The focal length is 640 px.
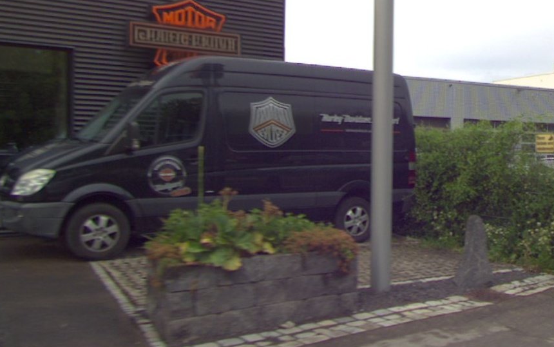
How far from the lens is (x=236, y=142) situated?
29.0 ft

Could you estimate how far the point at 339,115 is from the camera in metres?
9.47

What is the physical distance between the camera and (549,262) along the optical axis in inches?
303

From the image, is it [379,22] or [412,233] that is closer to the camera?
[379,22]

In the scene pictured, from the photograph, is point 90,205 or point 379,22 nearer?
point 379,22

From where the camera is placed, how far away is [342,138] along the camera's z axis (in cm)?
953

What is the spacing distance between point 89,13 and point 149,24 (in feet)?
2.78

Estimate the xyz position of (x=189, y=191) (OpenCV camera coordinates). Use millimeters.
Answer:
(-1096, 222, 8611)

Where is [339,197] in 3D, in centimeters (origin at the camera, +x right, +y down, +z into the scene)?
(97, 35, 979)

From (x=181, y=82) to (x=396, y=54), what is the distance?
3136mm

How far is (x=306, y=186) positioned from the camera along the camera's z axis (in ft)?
30.6

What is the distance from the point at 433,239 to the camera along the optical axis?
9814 mm

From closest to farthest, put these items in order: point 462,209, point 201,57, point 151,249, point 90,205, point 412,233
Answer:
point 151,249, point 90,205, point 201,57, point 462,209, point 412,233

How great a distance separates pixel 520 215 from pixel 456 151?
1618 mm

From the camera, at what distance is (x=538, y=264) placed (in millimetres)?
7687

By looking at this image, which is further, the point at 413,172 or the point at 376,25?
the point at 413,172

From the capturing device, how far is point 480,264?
23.0ft

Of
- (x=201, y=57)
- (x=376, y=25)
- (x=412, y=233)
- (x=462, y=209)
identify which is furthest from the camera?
(x=412, y=233)

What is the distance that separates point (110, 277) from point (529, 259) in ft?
16.5

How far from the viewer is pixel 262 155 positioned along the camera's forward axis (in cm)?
900

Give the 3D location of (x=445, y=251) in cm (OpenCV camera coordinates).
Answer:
(245, 109, 905)

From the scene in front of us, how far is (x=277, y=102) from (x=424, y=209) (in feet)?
9.90

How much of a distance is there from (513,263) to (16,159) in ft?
21.3
